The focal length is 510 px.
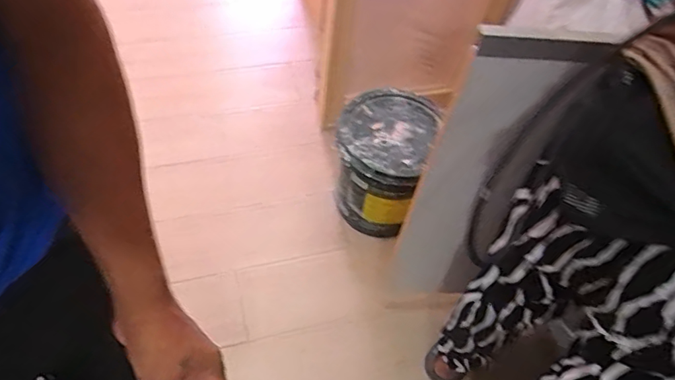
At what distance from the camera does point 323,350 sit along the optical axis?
1271 millimetres

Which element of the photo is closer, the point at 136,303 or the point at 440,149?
the point at 136,303

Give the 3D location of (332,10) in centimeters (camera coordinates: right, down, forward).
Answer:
(-1.4, -49.4, 139.7)

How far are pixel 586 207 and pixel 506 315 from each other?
378 millimetres

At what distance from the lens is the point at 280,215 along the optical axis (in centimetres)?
147.7

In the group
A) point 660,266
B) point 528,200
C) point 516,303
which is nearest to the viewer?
point 660,266

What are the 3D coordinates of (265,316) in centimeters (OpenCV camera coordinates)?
(-18.6, 32.7, 131.1)

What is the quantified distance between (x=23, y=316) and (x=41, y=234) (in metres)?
0.262

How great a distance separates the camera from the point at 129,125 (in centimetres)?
41.0

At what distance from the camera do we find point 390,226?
134.7 centimetres

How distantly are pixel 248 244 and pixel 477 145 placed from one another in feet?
2.378

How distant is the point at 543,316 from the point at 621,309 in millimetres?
304

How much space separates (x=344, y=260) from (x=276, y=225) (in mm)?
226

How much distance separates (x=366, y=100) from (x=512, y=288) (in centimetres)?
70.9

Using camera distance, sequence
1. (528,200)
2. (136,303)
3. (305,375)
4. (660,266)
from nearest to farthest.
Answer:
(136,303) → (660,266) → (528,200) → (305,375)

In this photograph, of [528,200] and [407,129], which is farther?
[407,129]

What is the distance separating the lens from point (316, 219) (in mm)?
1463

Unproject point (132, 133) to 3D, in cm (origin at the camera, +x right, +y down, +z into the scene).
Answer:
(-16.8, -4.6, 41.4)

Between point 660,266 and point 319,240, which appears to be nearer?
point 660,266

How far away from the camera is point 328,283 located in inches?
54.08

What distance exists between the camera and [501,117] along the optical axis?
2.759ft

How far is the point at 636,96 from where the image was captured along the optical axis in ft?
1.589

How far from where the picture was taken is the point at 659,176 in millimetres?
482
